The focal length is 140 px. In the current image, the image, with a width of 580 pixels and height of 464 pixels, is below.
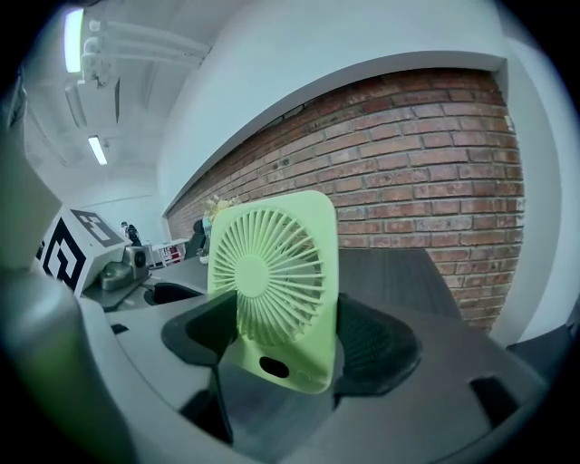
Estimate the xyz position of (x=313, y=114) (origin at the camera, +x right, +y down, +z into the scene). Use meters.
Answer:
(0.112, -0.513, 0.504)

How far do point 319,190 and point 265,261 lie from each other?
1.799 ft

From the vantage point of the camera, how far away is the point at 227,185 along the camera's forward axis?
0.99 metres

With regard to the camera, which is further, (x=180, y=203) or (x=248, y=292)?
(x=180, y=203)

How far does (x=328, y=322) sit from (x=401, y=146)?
58.3cm

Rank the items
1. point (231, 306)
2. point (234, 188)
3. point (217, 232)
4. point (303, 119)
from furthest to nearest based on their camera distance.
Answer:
point (234, 188)
point (303, 119)
point (217, 232)
point (231, 306)

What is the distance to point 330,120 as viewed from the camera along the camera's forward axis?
472 millimetres

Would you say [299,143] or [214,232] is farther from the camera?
[299,143]

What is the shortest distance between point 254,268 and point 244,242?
0.070ft

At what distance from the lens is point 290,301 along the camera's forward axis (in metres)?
0.08

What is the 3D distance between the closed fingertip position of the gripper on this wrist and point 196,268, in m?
0.69

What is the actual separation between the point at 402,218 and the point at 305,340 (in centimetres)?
53.8

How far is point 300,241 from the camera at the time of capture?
0.285 ft

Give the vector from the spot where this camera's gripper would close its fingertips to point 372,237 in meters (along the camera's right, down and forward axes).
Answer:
(0.340, -0.016, 0.387)

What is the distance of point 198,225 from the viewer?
119.7 centimetres

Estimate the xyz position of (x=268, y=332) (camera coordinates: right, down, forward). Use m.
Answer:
(-0.014, 0.074, 0.083)

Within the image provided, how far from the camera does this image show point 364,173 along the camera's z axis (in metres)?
0.46

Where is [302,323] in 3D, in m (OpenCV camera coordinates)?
(0.009, 0.062, 0.078)

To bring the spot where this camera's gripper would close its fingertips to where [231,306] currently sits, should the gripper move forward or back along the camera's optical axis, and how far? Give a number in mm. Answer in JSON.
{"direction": "back", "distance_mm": 29}

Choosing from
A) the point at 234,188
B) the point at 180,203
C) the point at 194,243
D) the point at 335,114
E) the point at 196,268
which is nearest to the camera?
the point at 335,114

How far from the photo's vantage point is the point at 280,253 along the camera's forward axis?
0.09 meters

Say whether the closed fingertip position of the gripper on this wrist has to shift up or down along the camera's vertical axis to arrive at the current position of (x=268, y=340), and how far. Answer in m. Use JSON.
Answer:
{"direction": "down", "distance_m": 0.028}

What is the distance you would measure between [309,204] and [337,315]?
0.07m

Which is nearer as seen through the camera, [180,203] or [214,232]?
[214,232]

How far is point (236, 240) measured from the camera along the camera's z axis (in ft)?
0.34

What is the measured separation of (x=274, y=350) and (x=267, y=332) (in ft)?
0.05

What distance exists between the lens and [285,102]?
0.46 m
